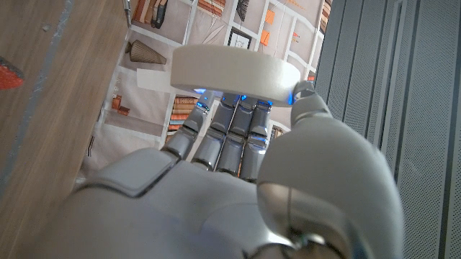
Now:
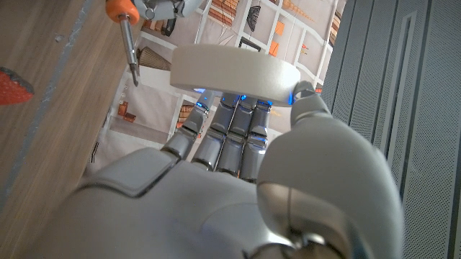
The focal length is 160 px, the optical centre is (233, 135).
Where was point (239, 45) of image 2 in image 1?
[230, 35]
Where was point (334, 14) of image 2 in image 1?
[324, 1]
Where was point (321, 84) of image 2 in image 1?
[313, 72]
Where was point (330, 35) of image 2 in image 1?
[321, 22]
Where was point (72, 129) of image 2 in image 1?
[66, 121]
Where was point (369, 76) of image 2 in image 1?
[363, 63]
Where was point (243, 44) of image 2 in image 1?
[233, 34]
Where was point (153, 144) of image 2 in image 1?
[148, 136]
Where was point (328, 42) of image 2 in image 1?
[318, 29]
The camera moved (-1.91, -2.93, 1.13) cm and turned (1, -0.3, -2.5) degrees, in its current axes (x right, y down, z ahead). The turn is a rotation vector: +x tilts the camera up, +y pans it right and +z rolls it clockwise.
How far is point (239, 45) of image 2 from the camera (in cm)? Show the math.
In image 1: (230, 35)
Lens distortion: small, but non-square pixels can throw off triangulation
Estimated depth ≈ 68.6 cm
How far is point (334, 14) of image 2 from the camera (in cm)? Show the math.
In image 1: (324, 1)
Lens distortion: small, but non-square pixels can throw off triangulation
Estimated depth ≈ 84.9 cm
